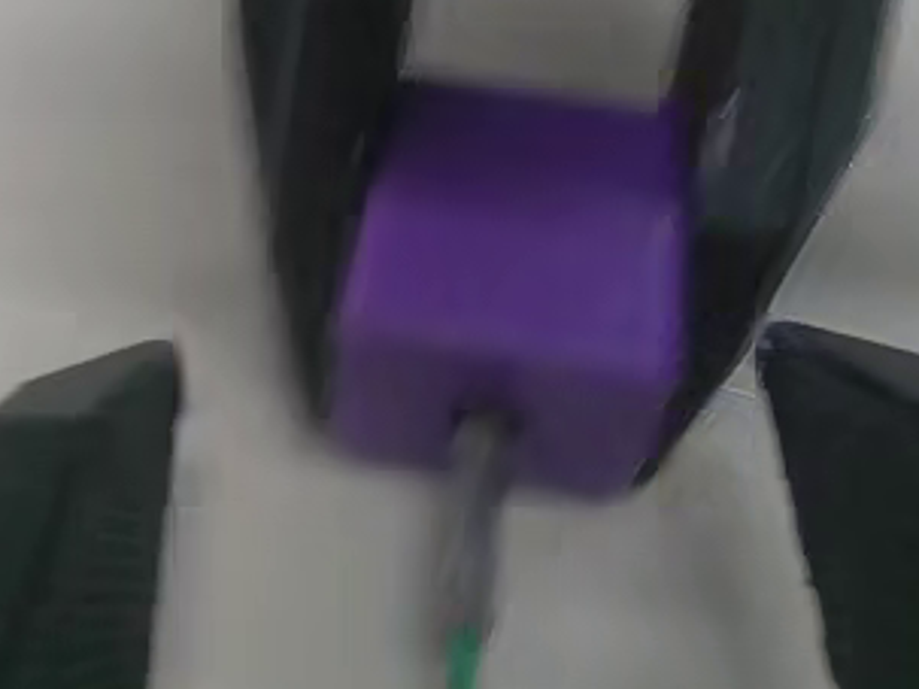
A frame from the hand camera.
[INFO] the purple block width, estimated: 1.2 inches
